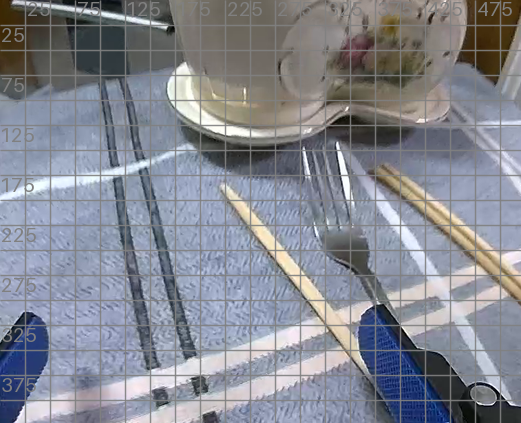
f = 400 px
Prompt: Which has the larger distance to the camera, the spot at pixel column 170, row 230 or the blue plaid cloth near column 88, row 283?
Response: the spot at pixel column 170, row 230

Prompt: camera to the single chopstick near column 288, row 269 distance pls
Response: 0.167 m

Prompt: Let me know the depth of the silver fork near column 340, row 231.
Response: 0.188 m

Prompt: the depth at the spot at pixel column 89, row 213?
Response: 0.177 m

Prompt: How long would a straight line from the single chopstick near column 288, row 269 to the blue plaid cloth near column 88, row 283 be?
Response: 0.084 m

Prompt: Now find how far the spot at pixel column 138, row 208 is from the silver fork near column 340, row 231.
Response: 0.097 m

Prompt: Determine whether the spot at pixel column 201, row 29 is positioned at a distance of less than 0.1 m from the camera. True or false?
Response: false

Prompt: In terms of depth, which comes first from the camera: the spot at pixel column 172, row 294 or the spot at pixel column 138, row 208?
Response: the spot at pixel column 172, row 294

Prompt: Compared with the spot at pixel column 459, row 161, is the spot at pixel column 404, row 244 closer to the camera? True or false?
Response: true

